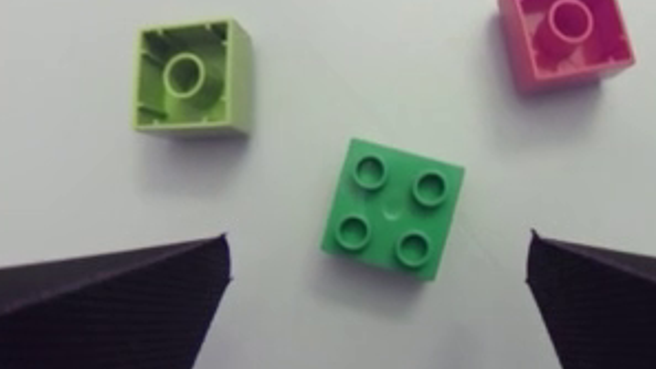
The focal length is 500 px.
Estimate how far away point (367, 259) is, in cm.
12.8
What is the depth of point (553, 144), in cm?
14.7
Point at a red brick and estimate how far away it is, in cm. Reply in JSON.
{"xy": [566, 23], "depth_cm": 13.7}
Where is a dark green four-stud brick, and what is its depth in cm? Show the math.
Location: (398, 208)
Endpoints: (334, 193), (448, 226)
Size in the image = √((448 − 334)² + (226 − 193)²) = 119 px
Real size ≈ 3.1 cm
Distance from the camera = focal length × real size / size in the image = 500 × 3.1 / 119 = 13.0 cm
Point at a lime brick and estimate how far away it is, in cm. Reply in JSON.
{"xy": [188, 76], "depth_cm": 14.4}
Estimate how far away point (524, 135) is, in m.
0.148
